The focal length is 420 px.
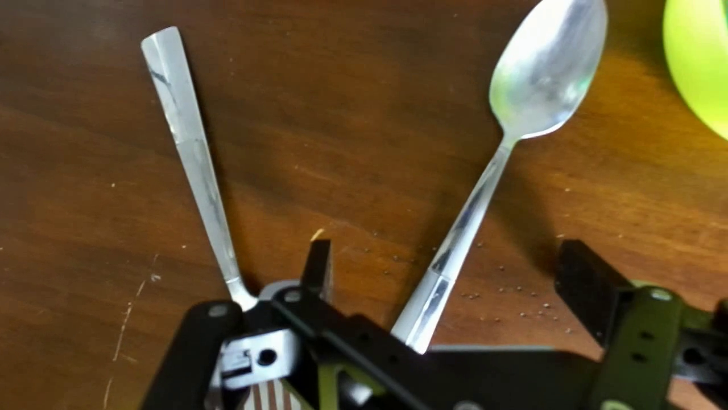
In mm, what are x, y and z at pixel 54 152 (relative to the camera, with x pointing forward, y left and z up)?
(191, 143, 25)

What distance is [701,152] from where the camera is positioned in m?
0.157

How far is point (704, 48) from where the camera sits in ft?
0.406

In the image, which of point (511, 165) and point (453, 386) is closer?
point (453, 386)

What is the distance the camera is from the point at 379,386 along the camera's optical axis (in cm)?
7.9

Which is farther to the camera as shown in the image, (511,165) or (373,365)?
(511,165)

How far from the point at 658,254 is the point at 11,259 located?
10.94 inches

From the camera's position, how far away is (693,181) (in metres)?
0.157

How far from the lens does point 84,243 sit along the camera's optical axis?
0.620ft

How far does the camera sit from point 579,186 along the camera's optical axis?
16.2 cm

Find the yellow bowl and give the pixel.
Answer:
(697, 62)

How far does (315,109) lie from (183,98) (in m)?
0.059

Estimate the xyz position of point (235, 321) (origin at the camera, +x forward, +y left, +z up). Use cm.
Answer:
(10.3, 3.3, -2.8)

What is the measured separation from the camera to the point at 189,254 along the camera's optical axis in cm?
18.3

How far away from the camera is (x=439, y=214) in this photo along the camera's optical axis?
0.169m

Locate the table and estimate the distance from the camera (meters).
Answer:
(352, 142), 0.173 meters

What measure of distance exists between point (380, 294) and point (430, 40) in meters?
0.105

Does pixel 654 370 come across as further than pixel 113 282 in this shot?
No
